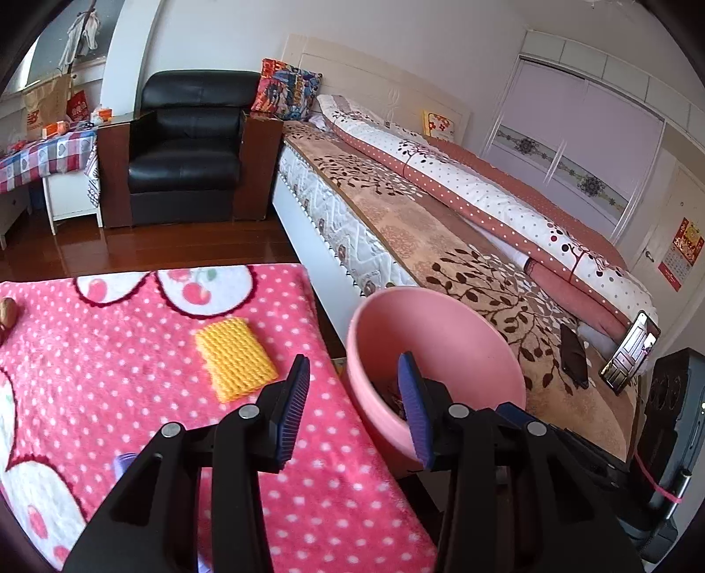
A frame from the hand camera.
**Give me the range from the camera to point (127, 231). Answer in cm.**
Around 97.3 centimetres

**How far from point (255, 348) is point (351, 504) in cm?**
Around 15.8 centimetres

**Is point (255, 348) nearer to the camera than point (419, 72), or the other way round?**
Point (255, 348)

**How far away does point (475, 300) sit from the point where this was shot in cm?**
Around 42.3 centimetres

**Which object lies further away from the lens, point (351, 504) or point (203, 220)?**
Point (203, 220)

**What is the distance between the camera and point (568, 208) in cm?**
Around 184.4 centimetres

**I'd like to know the distance between point (203, 220) and point (475, 300). Answer in cm.**
Around 125.2 centimetres

**Tell me the distance between point (568, 208) and point (127, 231). Answer in cm.**
Around 325.5 centimetres

